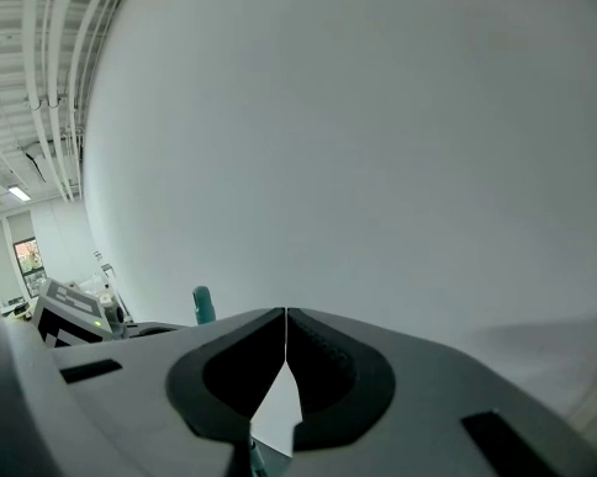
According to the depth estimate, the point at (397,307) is 169 mm from the camera.
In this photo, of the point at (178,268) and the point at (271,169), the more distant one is the point at (178,268).
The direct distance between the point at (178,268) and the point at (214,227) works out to 192 mm.
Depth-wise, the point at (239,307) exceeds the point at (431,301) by 129 mm.
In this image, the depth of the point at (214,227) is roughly 253 mm.
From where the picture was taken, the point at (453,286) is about 140 mm away.
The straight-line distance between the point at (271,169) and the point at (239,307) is 215 mm.
